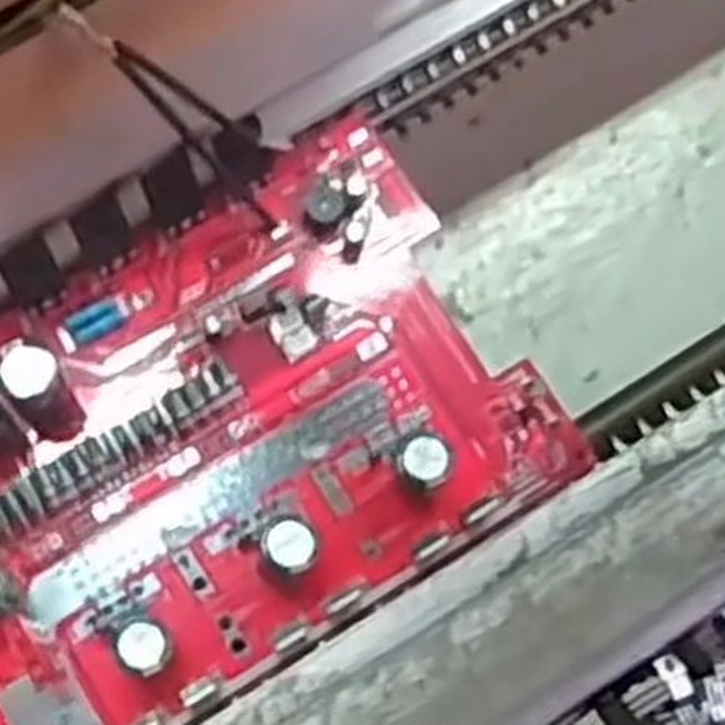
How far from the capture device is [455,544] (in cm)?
35.8

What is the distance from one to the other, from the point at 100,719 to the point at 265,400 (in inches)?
4.00

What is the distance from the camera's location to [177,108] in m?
0.331

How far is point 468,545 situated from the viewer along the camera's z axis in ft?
1.174

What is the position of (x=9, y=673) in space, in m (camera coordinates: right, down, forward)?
(-0.098, 0.086, 0.341)

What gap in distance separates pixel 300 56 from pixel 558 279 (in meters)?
0.163

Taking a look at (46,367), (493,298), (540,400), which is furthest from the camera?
(493,298)

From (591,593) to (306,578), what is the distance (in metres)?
0.080

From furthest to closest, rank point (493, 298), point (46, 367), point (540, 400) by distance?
point (493, 298), point (540, 400), point (46, 367)

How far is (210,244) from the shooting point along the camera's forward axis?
1.237 ft

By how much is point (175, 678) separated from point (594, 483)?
0.131 meters

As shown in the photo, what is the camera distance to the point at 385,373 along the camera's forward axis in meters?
0.372

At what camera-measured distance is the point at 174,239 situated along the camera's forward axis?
376 millimetres

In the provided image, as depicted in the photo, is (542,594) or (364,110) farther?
(364,110)

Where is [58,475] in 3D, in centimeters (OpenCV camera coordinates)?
(-8.4, 3.1, 34.4)

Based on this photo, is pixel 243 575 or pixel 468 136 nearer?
pixel 243 575

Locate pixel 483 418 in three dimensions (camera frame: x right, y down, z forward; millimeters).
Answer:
(35, 17, 372)

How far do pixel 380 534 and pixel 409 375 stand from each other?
4.8 cm

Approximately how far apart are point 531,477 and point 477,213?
0.518 ft

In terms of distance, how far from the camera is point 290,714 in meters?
0.336

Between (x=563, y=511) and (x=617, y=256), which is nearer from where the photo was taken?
(x=563, y=511)

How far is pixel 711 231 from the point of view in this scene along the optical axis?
50.0cm

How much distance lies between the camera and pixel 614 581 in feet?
1.149
